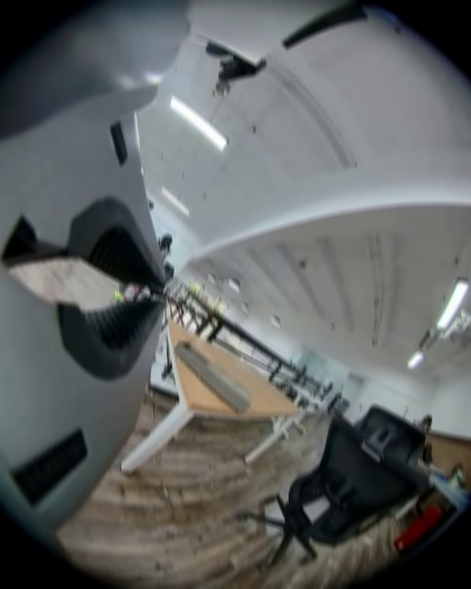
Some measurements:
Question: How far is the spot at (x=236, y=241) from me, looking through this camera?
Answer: ~2.29 m

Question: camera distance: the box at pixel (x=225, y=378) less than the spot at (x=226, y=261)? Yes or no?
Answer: yes

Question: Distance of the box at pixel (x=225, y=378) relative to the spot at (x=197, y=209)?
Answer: ~5.93 m

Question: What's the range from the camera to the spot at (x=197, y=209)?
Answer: ~4.98 m

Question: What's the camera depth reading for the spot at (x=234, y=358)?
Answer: ~1.31 m

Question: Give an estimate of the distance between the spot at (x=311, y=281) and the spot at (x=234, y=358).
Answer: ~3.94 m

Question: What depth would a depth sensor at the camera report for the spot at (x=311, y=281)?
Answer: ~4.11 m

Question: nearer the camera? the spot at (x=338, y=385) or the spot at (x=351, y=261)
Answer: the spot at (x=351, y=261)

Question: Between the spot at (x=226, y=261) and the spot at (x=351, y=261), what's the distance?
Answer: ~5.33 m

